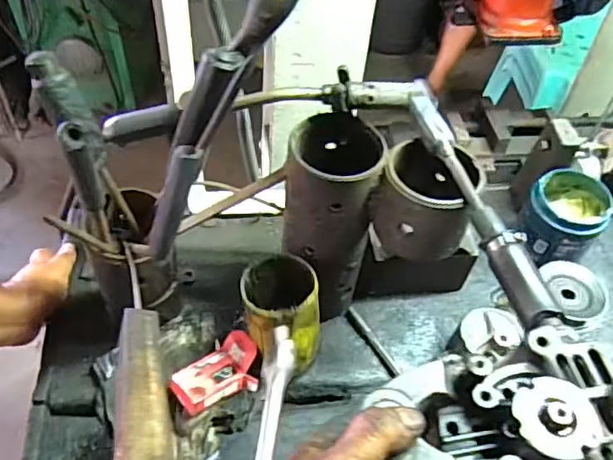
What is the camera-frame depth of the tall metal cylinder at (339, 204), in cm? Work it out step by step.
Opposite edges: (364, 122), (320, 320)
Actual size parallel to the image plane ≈ 20.8 cm
Size in pixels = √((364 - 320)² + (320 - 122)²) = 203 px
Focal length ≈ 580 px
Distance from the camera = focal length × actual size / size in pixels = 580 × 20.8 / 203 = 59.4 cm
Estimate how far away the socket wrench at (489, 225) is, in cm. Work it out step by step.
Opposite edges: (414, 82), (542, 321)
Actual size parallel to the image plane ≈ 22.5 cm
Size in pixels = √((542 - 414)² + (321 - 82)²) = 271 px
Distance from the camera = focal length × actual size / size in pixels = 580 × 22.5 / 271 = 48.2 cm
